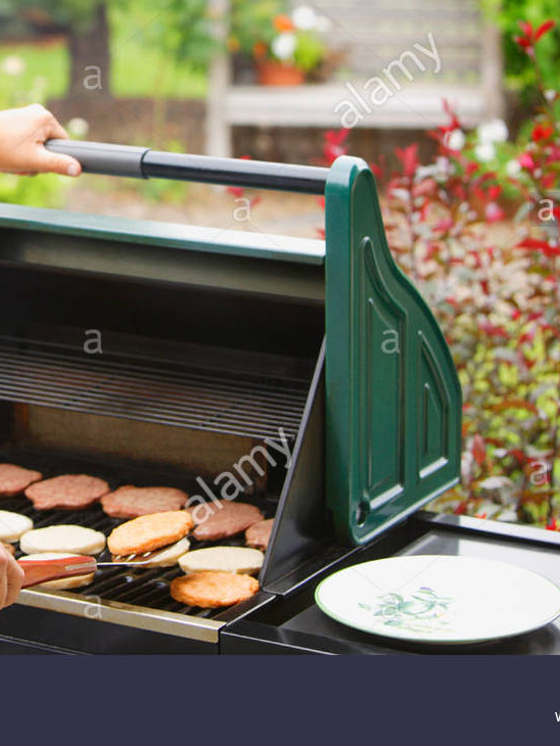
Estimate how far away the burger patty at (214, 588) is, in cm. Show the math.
Opposite edges: (170, 590), (259, 590)
True size ≈ 13.1 cm
Size in pixels = 259 - 170 = 89 px
Focal length ≈ 1420 px
Depth = focal length · true size / size in pixels = 1420 · 13.1 / 89 = 209.0 cm
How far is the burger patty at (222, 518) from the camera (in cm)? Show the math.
Opposite edges: (193, 530), (263, 518)
True size ≈ 11.9 cm
Size in pixels = √((263 - 193)² + (530 - 518)²) = 71 px
Depth = focal length · true size / size in pixels = 1420 · 11.9 / 71 = 238.0 cm
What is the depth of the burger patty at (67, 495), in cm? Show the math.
Opposite edges: (24, 493), (109, 491)
True size ≈ 14.9 cm
Size in pixels = √((109 - 24)² + (493 - 491)²) = 85 px
Depth = focal length · true size / size in pixels = 1420 · 14.9 / 85 = 248.9 cm
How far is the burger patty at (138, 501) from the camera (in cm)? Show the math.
Opposite edges: (100, 502), (187, 502)
True size ≈ 15.1 cm
Size in pixels = 187 - 100 = 87 px
Depth = focal length · true size / size in pixels = 1420 · 15.1 / 87 = 246.5 cm
